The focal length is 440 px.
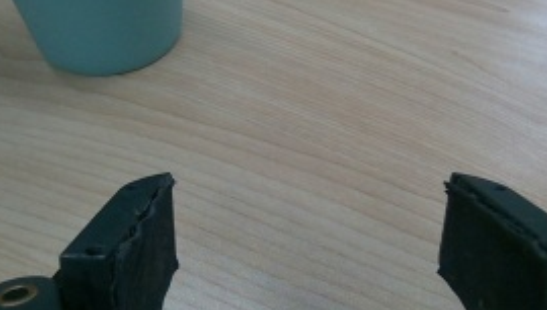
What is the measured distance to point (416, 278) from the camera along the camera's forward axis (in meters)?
0.147

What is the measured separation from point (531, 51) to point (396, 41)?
0.074m

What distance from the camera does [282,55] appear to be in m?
0.215

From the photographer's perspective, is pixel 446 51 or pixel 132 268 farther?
pixel 446 51

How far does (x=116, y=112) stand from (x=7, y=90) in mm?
48

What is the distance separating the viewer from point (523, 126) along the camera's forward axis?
7.82 inches

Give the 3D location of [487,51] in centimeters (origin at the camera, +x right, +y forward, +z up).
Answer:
(11.2, 23.3, 5.4)

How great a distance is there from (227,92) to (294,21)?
66mm

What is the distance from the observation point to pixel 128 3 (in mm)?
174

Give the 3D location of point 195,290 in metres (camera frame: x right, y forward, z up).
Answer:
(-0.025, 0.138, -0.043)

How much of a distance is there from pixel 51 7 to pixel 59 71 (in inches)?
1.39

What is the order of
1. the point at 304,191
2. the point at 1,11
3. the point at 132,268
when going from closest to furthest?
1. the point at 132,268
2. the point at 304,191
3. the point at 1,11

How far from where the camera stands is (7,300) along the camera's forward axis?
0.062m

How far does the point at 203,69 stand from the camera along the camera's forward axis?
0.669ft

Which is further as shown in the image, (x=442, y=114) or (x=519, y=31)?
(x=519, y=31)

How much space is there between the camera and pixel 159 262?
8.5 cm

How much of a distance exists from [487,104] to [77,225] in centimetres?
18.2

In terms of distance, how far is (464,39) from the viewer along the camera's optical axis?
23.8 centimetres

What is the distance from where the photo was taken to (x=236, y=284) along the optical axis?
14.0 cm

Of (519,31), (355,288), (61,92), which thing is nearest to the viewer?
(355,288)

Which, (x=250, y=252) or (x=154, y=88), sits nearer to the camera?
(x=250, y=252)

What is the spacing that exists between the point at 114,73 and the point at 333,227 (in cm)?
11.7

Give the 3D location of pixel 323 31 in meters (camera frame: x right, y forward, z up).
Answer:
(0.026, 0.231, 0.064)
